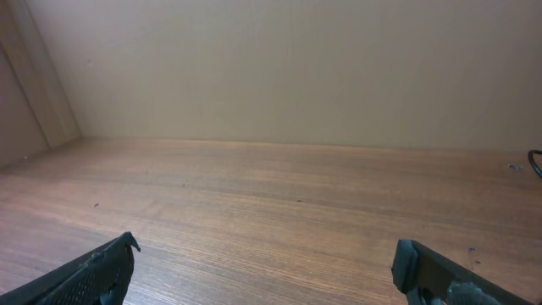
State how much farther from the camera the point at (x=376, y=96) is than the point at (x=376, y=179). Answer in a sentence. That's about 3.0 inches.
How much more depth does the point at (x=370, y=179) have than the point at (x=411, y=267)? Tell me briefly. Something like 15.7 inches.
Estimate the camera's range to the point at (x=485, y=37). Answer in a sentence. It's about 17.9 inches away.
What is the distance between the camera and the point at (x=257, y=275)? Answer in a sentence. The camera is 12.8 inches from the point at (x=257, y=275).
